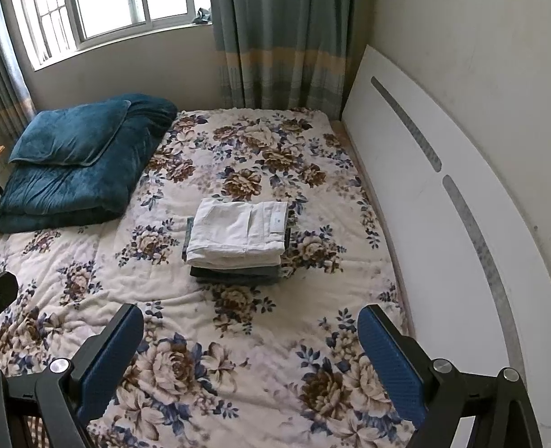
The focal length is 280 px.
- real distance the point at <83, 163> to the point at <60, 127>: 286 mm.
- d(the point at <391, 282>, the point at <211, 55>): 1369 mm.
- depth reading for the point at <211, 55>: 1290 mm.
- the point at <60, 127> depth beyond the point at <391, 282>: 126 mm.
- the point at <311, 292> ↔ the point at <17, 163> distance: 1412 mm.
